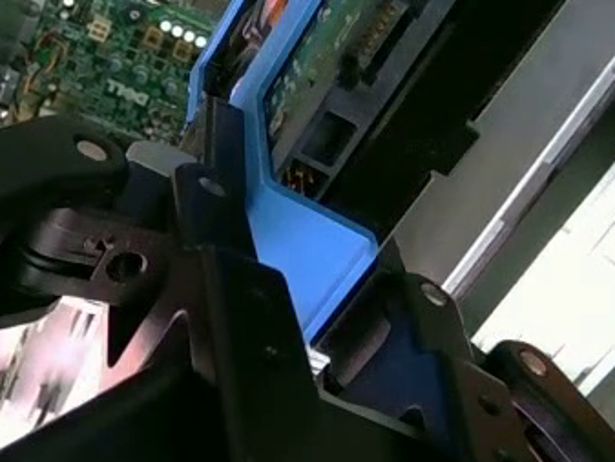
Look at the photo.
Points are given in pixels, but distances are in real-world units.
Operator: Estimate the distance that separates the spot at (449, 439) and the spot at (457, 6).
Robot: Roughly 0.071 m
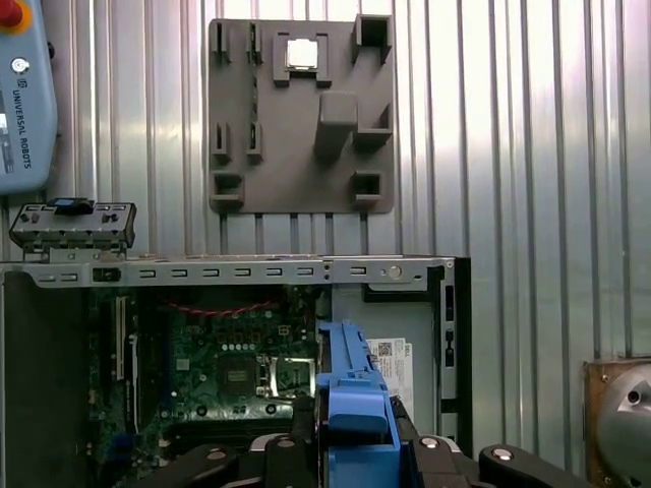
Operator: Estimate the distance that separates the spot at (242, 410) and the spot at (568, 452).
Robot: Roughly 0.385 m
